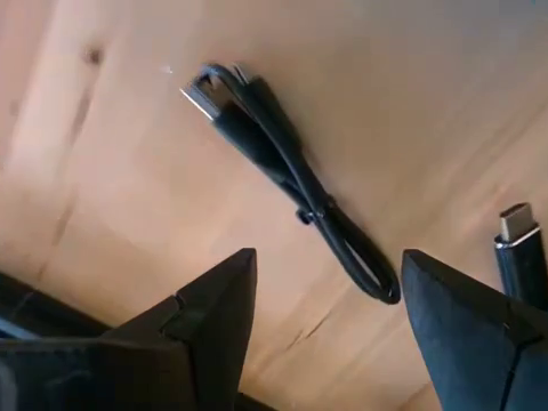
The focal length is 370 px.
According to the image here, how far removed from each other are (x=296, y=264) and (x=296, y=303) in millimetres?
21

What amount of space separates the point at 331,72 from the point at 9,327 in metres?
0.18

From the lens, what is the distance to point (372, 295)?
15.5cm

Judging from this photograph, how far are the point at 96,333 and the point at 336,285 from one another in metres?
0.12

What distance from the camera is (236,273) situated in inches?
3.40

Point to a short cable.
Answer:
(297,187)

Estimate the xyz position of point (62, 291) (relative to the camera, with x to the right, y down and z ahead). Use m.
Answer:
(-0.102, 0.042, 0.186)

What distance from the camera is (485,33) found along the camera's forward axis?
11.6cm

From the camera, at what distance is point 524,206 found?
136mm

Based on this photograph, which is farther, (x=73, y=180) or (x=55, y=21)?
(x=73, y=180)

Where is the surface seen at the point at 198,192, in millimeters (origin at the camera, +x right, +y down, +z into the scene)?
(-31, -5, 154)

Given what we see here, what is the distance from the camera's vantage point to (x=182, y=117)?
0.14m

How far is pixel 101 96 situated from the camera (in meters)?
0.14

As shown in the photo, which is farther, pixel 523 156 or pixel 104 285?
pixel 104 285

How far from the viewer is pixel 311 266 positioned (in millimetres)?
160

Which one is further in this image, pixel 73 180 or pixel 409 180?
pixel 73 180

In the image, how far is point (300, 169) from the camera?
137 millimetres

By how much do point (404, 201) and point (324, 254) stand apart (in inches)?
1.57
